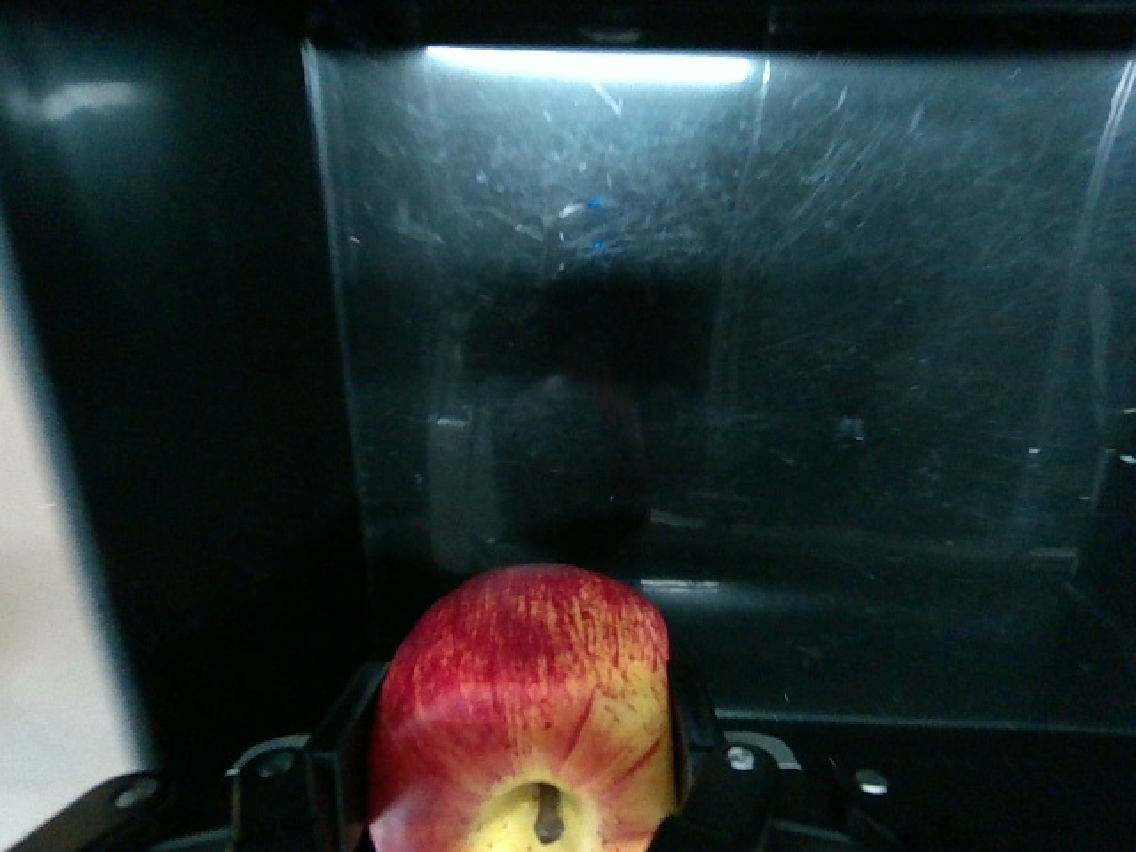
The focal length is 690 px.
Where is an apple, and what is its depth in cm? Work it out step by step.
Pixel: (522, 737)
Opposite edges: (377, 708), (668, 708)
Span in pixels = 668 − 377 = 291 px
Actual span ≈ 5.9 cm
Distance = focal length × actual span ÷ span in pixels = 690 × 5.9 ÷ 291 = 14.0 cm
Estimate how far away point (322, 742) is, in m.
0.122
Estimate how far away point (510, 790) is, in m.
0.134
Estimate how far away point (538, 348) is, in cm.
19.8
